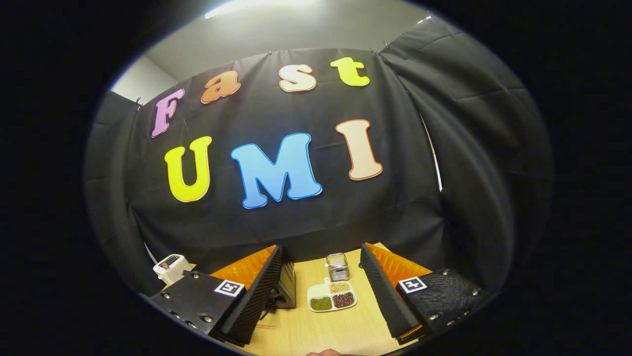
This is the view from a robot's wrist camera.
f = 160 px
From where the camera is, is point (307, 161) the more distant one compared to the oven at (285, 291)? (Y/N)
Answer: Y.
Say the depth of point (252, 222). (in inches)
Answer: 23.9 inches.
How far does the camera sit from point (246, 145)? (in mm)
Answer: 607 millimetres.
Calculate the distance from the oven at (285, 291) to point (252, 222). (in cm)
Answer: 36.5 centimetres.
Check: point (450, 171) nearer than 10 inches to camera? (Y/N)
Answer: N.
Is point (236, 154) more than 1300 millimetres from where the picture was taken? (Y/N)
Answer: N.
